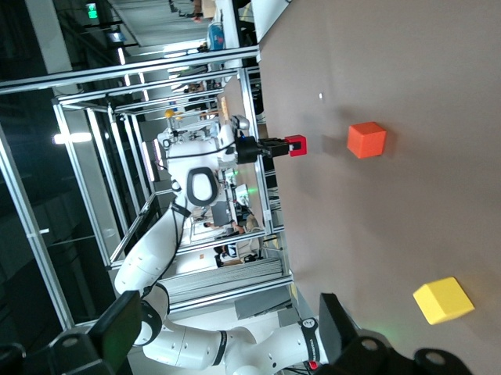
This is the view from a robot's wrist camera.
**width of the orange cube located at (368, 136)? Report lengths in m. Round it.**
About 0.06 m, judging by the image.

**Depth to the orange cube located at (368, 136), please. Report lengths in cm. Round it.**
Its depth is about 54 cm.

